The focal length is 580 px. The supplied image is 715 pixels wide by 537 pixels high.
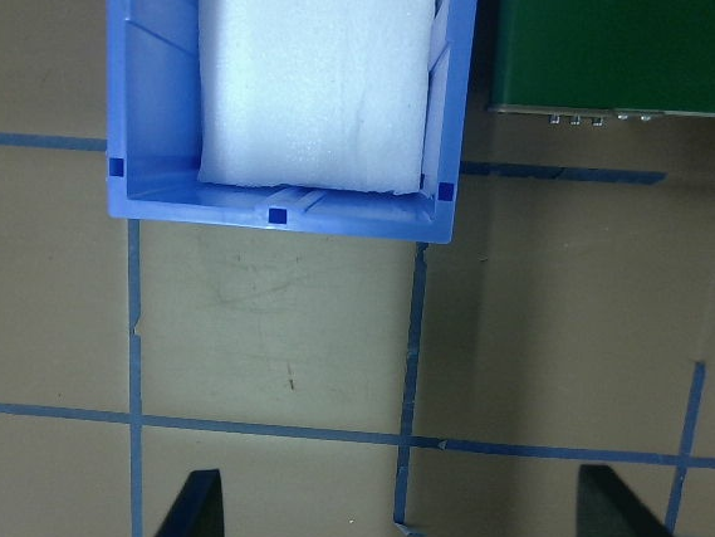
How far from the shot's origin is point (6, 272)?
49.4cm

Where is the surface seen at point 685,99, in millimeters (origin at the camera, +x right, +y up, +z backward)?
(212, 109, -379)

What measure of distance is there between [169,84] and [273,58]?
79 millimetres

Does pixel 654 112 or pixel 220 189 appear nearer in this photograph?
pixel 654 112

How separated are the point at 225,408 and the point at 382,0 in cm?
35.3

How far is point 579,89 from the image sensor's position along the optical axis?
38.0cm

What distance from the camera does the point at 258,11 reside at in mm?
414

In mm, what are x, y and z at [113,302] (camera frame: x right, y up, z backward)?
(-209, -29, -496)

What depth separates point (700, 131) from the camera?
0.45 m

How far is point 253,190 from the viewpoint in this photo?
1.427ft

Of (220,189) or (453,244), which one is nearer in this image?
(220,189)

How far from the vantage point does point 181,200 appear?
35.0 cm

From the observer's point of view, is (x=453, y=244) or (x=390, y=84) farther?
(x=453, y=244)

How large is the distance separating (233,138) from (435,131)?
6.21 inches

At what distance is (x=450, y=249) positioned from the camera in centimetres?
47.7

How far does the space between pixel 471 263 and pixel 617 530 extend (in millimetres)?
362

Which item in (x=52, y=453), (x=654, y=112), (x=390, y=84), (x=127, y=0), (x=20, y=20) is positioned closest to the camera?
(x=127, y=0)

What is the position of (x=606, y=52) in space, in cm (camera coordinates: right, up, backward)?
(15.9, 13.8, -37.5)

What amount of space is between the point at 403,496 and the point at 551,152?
320 mm

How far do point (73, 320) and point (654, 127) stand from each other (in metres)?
0.50

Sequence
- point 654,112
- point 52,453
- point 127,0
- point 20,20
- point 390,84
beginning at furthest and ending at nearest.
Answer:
point 52,453 → point 20,20 → point 390,84 → point 654,112 → point 127,0

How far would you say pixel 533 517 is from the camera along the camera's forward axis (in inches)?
20.49

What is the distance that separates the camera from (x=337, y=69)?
42.0 centimetres
